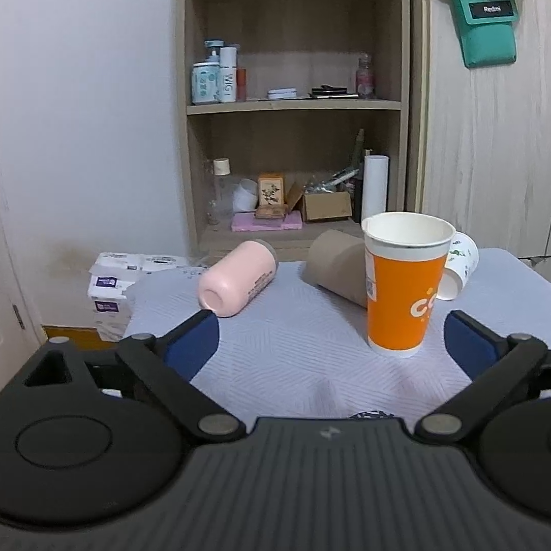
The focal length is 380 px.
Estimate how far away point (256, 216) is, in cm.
94.7
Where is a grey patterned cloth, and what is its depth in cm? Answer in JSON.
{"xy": [296, 353], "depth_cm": 37.8}
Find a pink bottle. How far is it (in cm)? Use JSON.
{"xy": [227, 287], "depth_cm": 41.5}
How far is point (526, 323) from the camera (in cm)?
41.7
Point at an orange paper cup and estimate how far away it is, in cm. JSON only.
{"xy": [405, 245], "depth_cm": 31.6}
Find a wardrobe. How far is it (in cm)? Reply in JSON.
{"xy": [507, 160], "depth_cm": 79.6}
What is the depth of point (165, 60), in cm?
100.5
